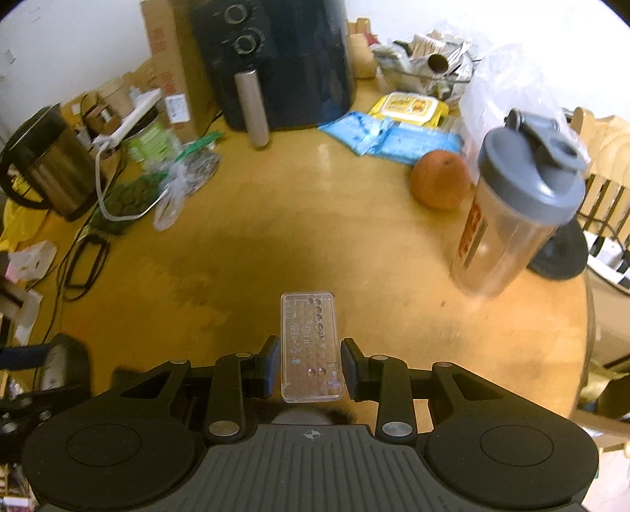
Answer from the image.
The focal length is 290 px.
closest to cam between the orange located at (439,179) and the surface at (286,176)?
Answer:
the orange located at (439,179)
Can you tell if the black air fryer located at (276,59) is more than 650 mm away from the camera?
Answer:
no
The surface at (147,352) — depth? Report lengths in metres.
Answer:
approx. 0.325 m
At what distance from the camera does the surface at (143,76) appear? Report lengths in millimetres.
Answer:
approx. 678 mm
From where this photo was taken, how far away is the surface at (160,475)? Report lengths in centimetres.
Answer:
approx. 3.9 cm
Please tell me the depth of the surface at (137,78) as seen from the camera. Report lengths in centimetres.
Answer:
approx. 69.4 cm
